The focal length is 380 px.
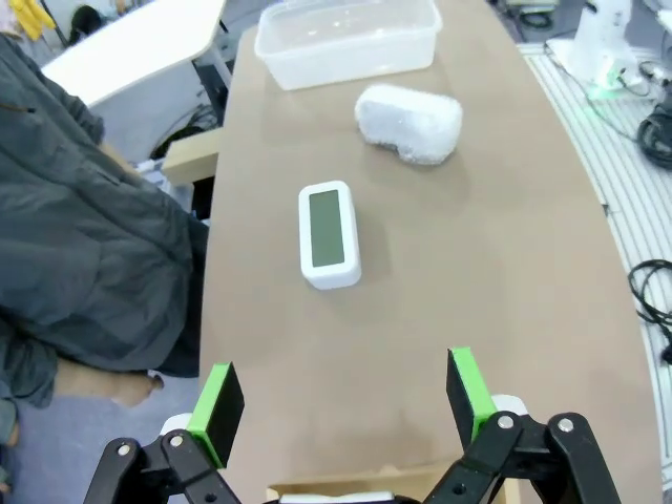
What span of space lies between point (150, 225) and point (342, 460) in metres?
0.449

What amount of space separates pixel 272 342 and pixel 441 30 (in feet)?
2.249

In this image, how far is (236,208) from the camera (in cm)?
58.2

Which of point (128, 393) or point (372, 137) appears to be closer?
point (372, 137)

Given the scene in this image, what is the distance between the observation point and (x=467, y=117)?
0.574 m

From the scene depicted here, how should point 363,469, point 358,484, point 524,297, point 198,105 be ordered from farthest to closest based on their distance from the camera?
point 198,105, point 524,297, point 363,469, point 358,484

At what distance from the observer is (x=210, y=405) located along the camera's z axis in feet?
0.380

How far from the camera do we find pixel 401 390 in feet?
1.401

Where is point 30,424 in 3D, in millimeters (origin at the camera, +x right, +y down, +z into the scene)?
(-1792, 968, 1534)

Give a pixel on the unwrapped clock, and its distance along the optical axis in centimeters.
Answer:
(330, 233), 47.8 centimeters

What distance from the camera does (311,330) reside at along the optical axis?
0.479 metres

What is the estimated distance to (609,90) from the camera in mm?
692

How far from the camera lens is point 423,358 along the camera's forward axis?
0.437m

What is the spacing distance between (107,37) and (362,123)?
1255 mm

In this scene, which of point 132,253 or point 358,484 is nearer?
point 358,484

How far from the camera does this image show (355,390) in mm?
437

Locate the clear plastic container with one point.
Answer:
(347, 47)

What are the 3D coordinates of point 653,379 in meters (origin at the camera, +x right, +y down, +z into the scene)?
(0.526, 0.203, 0.457)

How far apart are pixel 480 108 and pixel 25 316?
0.764m
